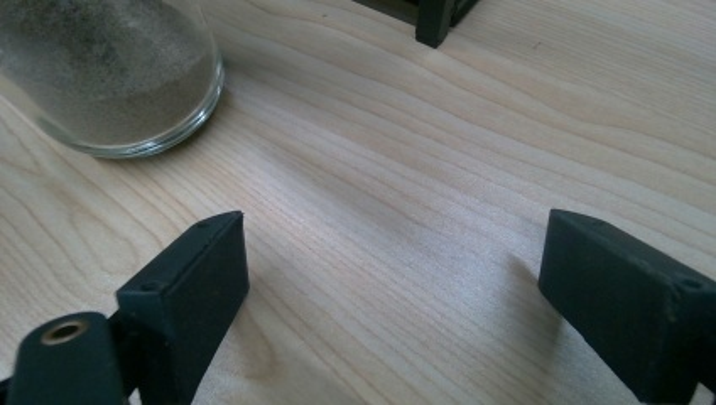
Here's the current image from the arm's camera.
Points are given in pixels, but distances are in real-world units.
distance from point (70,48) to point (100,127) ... 1.0 in
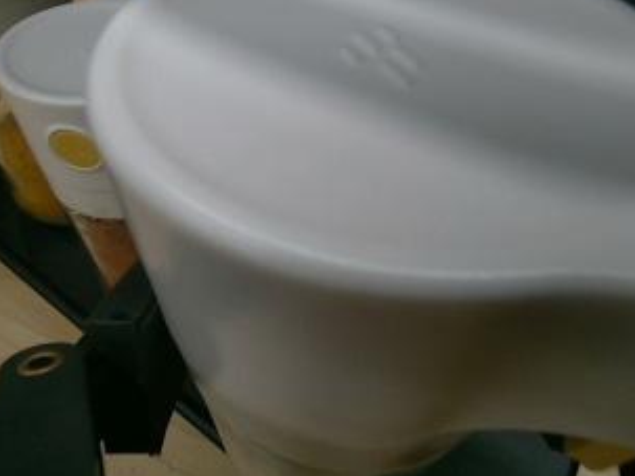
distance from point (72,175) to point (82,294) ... 4.3 in
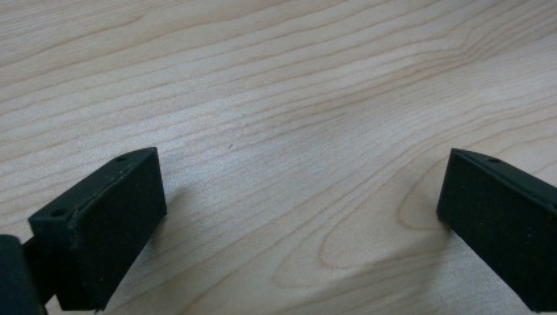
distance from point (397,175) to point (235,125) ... 2.4 in
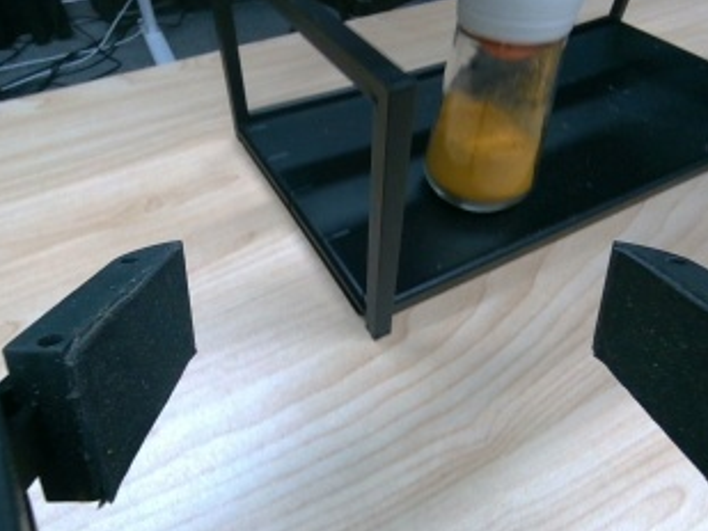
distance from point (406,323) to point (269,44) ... 13.5 in
